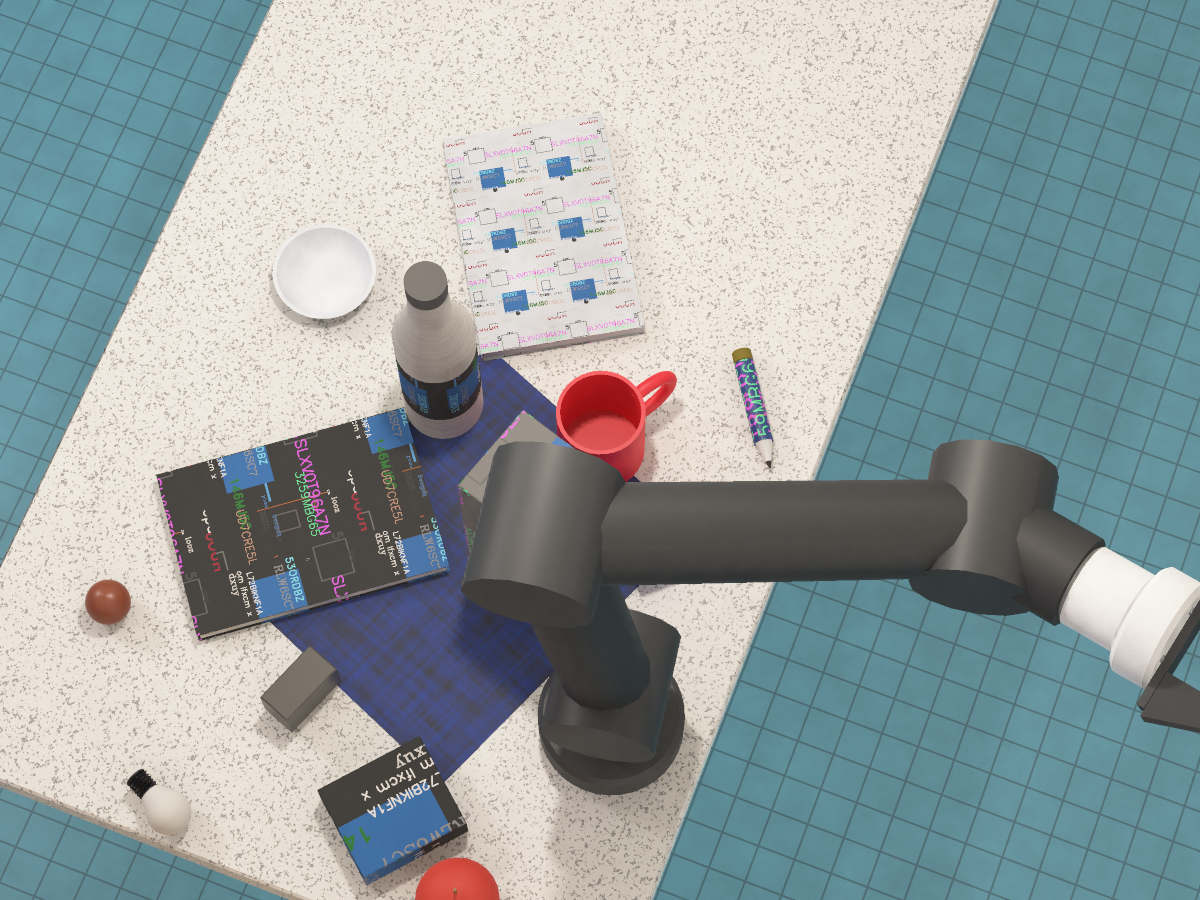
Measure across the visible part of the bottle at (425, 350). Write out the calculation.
Real span ≈ 5.9 cm
Edges: (395, 355), (476, 344)
Span in pixels = √((476 − 395)² + (355 − 344)²) = 82 px
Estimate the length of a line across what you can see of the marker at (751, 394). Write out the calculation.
Real span ≈ 9.6 cm
Edges: (740, 348), (769, 467)
Span in pixels = √((769 − 740)² + (467 − 348)²) = 122 px
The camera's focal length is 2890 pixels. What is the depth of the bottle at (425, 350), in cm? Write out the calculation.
Depth = focal length × real span ÷ span in pixels = 2890 × 5.9 ÷ 82 = 207.9 cm
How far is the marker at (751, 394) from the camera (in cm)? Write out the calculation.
Depth = focal length × real span ÷ span in pixels = 2890 × 9.6 ÷ 122 = 227.4 cm
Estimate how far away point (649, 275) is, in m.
2.24
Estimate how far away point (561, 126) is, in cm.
226.5
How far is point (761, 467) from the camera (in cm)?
218.3
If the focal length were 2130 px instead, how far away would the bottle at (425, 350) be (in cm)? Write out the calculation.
Depth = focal length × real span ÷ span in pixels = 2130 × 5.9 ÷ 82 = 153.3 cm
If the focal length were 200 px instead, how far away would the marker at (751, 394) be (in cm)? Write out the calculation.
Depth = focal length × real span ÷ span in pixels = 200 × 9.6 ÷ 122 = 15.7 cm
